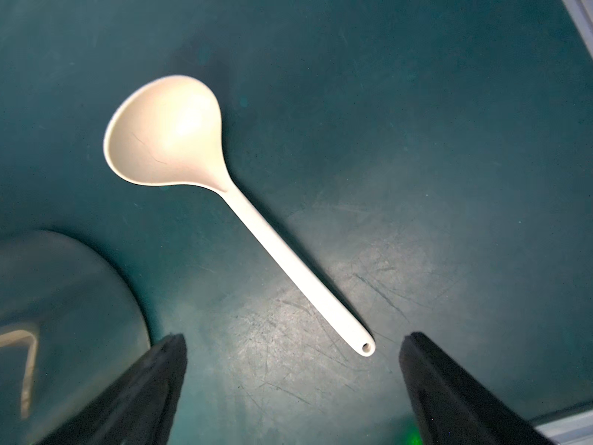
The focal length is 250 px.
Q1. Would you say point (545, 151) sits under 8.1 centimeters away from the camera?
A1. no

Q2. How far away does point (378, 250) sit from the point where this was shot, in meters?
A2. 0.222 meters

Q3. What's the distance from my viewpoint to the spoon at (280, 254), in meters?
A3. 0.217 meters

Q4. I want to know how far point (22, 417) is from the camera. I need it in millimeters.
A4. 153 millimeters

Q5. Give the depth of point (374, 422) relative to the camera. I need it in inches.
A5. 9.7 inches

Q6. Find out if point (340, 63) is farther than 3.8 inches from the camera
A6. yes

